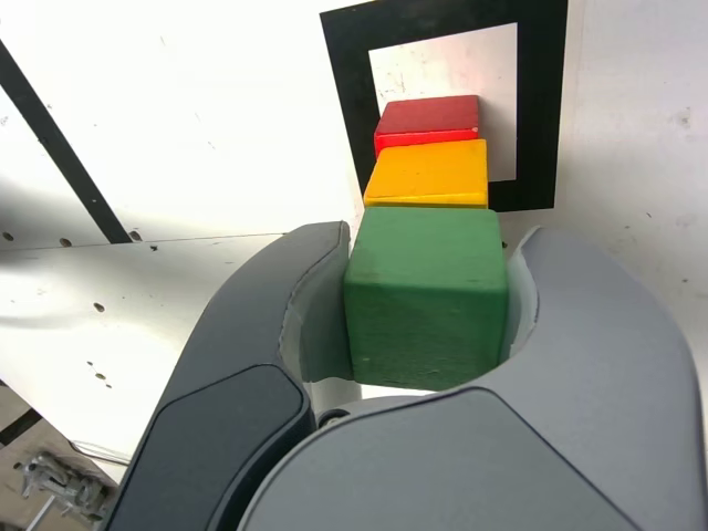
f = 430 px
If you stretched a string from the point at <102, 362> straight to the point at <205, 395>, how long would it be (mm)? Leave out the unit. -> 412
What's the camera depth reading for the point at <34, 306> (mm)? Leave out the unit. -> 378
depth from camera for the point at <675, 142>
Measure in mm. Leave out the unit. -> 186
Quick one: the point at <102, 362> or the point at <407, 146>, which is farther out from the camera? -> point at <102, 362>
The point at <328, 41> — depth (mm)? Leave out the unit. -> 190
